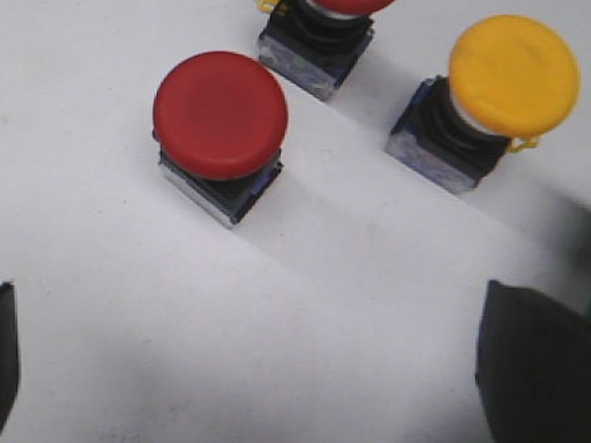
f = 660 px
To crop away whatever lies beyond the red button @ <220, 111>, on the side opposite the yellow button @ <514, 70>, which edge of the image would you trim, left or right?
Answer:
Left
When the red button @ <220, 111> is pulled away from the yellow button @ <514, 70>, which side of the red button @ <220, 111> goes first, right or left?
Answer:
Left
